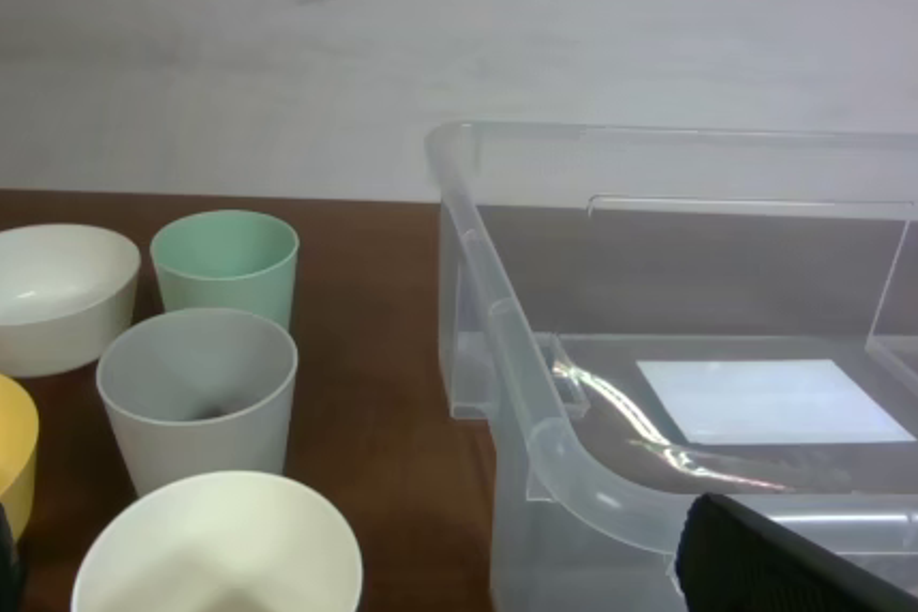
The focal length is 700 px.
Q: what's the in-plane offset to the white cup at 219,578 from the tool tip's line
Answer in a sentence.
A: Centering the claw on the white cup at 219,578 means moving it 0.046 m left and 0.116 m down.
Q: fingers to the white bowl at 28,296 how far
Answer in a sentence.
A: The Euclidean distance from the gripper fingertips to the white bowl at 28,296 is 0.412 m.
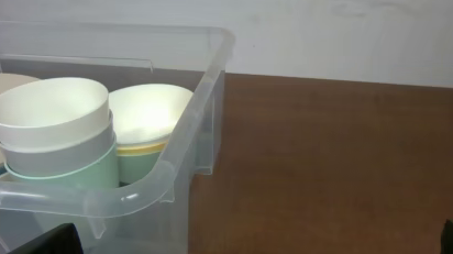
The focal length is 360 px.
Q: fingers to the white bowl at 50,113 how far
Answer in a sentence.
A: The Euclidean distance from the gripper fingertips to the white bowl at 50,113 is 0.230 m.
